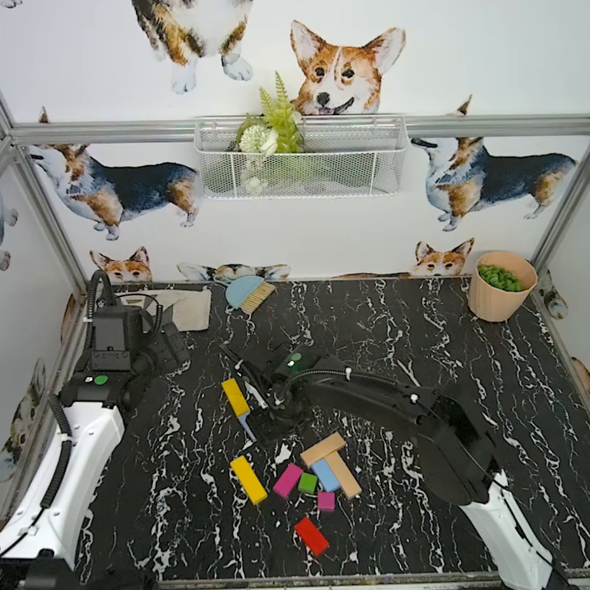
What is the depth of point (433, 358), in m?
1.086
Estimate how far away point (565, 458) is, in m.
0.928
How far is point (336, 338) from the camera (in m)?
1.129
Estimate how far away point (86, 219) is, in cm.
111.8
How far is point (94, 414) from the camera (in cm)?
53.5
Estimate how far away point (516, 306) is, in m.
1.106
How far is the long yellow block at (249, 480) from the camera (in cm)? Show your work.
Real span: about 9.1 cm
Edge pixels: (238, 458), (260, 501)
Span in the image = sqrt((260 - 238)^2 + (501 - 458)^2) = 48 px
Focal length: about 470 px
Depth = focal length * real span / span in the image = 470 * 9.1 / 48 = 89.1 cm
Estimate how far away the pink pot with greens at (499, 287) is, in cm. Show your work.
Real span: about 12.8 cm
Edge pixels: (470, 280), (528, 294)
Span in the image = sqrt((528 - 470)^2 + (294 - 280)^2) = 60 px
Depth = focal length * real span / span in the image = 470 * 12.8 / 60 = 100.3 cm
